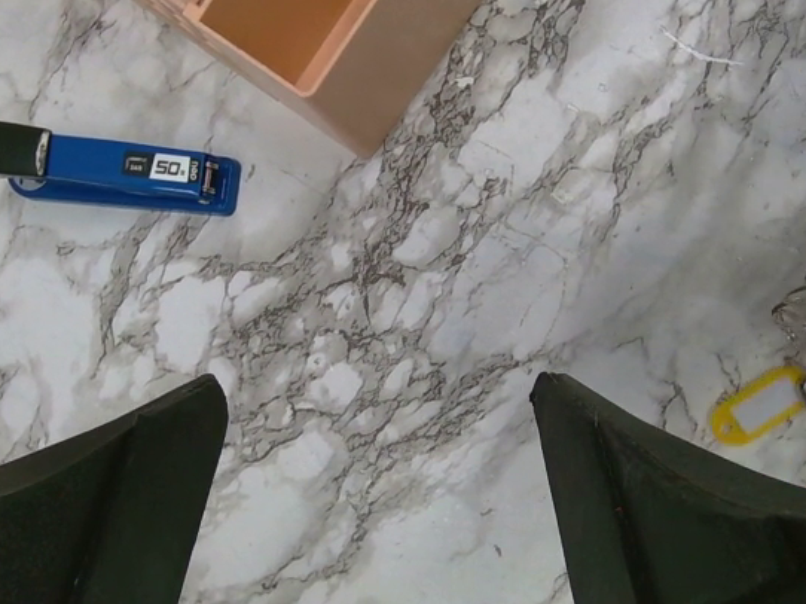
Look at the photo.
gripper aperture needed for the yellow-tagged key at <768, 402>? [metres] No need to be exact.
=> around 0.02 metres
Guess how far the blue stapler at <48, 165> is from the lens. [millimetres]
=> around 298 millimetres
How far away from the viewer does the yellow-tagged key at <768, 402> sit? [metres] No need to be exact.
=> around 0.27 metres
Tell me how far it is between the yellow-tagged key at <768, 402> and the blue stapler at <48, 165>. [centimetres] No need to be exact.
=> around 37 centimetres
